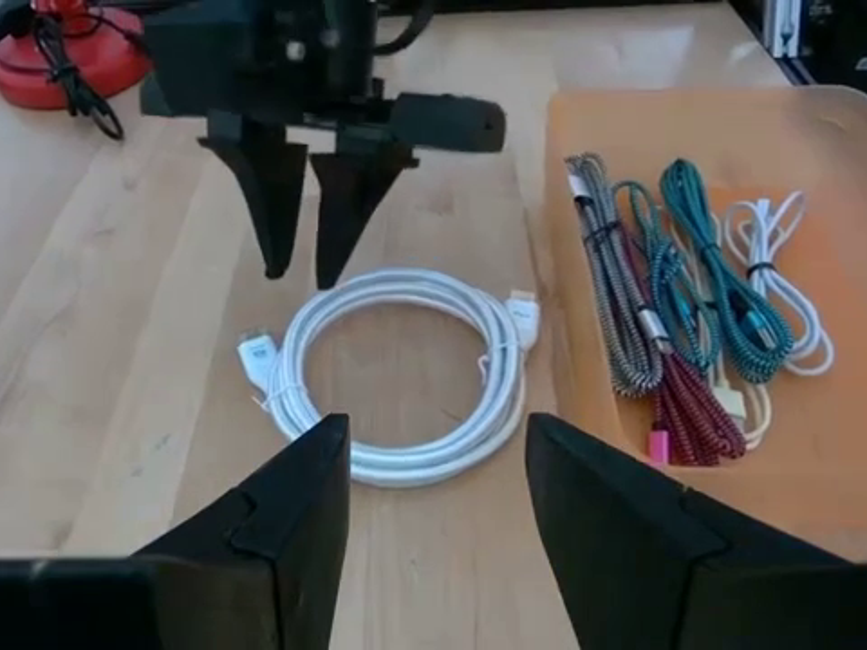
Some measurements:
### Determine whether the gripper lies to the right or left of the orange tray at <864, 271> in image coordinates.
1: right
2: left
2

### To get to the coil at <403, 452> in this view, which way must the orange tray at <864, 271> slide, left or right?
1: left
2: right
1

### Is the coil at <403, 452> down or up from the orange tray at <864, 271>, going by the image?
1: down
2: up
1

